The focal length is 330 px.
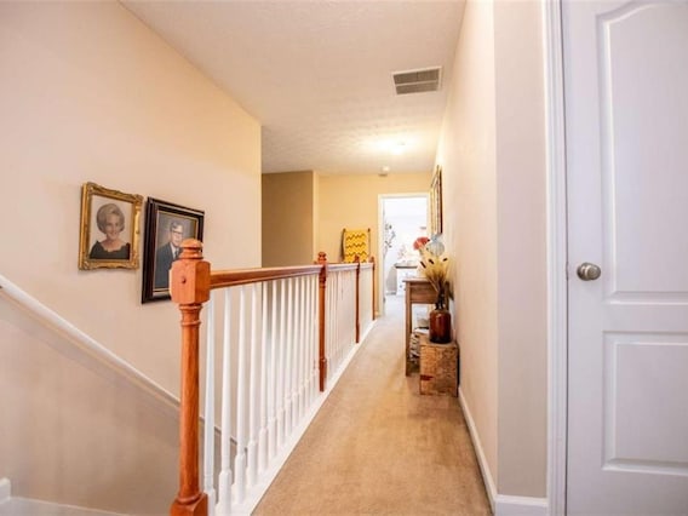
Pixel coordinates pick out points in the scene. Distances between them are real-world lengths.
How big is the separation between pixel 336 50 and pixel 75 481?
3248mm

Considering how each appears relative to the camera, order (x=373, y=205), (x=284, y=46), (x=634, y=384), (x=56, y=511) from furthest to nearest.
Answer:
(x=373, y=205)
(x=284, y=46)
(x=56, y=511)
(x=634, y=384)

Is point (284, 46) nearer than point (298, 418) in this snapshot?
No

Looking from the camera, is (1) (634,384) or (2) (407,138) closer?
(1) (634,384)

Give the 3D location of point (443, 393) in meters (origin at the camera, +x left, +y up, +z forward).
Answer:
(-0.76, -1.02, 2.45)

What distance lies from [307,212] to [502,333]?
4.97 m

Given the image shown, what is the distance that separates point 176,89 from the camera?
2570 millimetres

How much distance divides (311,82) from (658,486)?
337cm

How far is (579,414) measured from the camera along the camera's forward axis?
1.20 metres

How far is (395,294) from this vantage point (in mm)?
10217

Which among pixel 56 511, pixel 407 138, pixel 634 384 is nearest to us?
pixel 634 384

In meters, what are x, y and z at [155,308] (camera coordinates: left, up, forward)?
(1.35, -0.36, 2.36)

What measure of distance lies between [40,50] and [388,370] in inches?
126

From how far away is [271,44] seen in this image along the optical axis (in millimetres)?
2456

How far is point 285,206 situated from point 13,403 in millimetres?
4753

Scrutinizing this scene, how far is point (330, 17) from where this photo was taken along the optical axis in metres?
2.17

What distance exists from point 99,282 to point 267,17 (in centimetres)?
200

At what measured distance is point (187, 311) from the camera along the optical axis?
105 cm

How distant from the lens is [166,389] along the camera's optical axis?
2.41 metres

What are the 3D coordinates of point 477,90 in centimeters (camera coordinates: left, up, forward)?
(-69, 87, 167)

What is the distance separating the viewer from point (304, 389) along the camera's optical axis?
7.01 feet

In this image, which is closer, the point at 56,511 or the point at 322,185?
the point at 56,511

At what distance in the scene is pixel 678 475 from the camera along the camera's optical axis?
3.77 ft
